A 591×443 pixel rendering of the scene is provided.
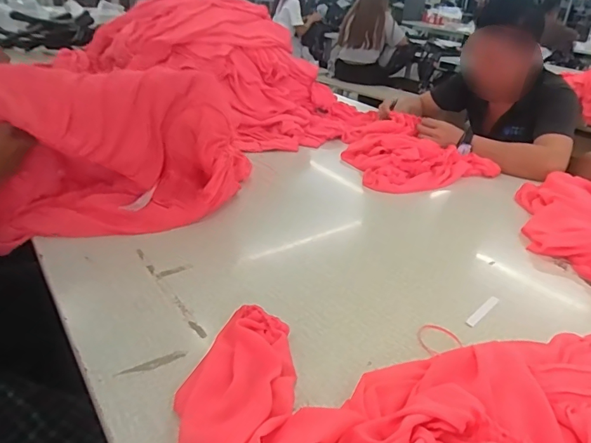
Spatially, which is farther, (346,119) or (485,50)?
(346,119)

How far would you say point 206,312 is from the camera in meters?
0.62

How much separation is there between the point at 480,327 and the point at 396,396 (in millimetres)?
211

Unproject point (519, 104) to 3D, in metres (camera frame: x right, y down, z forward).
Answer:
(0.621, -0.325, 1.219)

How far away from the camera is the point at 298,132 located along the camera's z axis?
46.85 inches

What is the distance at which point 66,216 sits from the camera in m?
0.73

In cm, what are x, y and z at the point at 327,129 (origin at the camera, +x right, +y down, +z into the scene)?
(9.0, -25.8, 126.1)

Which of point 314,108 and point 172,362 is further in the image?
point 314,108

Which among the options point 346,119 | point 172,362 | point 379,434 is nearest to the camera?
point 379,434

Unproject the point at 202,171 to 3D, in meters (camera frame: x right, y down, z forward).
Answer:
(-0.166, -0.089, 0.809)

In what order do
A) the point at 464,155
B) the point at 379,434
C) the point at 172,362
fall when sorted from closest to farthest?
the point at 379,434, the point at 172,362, the point at 464,155

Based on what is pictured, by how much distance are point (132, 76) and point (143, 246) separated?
0.29 meters

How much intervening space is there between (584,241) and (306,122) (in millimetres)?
751

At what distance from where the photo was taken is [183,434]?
0.44m

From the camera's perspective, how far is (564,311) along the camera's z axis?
66.6 cm

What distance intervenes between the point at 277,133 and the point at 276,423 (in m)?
0.89

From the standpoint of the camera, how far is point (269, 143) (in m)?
1.18

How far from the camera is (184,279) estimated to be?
0.68m

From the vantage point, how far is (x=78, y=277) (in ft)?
2.14

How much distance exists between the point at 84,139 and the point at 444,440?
0.71m

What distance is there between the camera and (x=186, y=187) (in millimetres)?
842

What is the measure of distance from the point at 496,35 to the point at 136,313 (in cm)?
110.1

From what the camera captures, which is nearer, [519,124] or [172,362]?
[172,362]
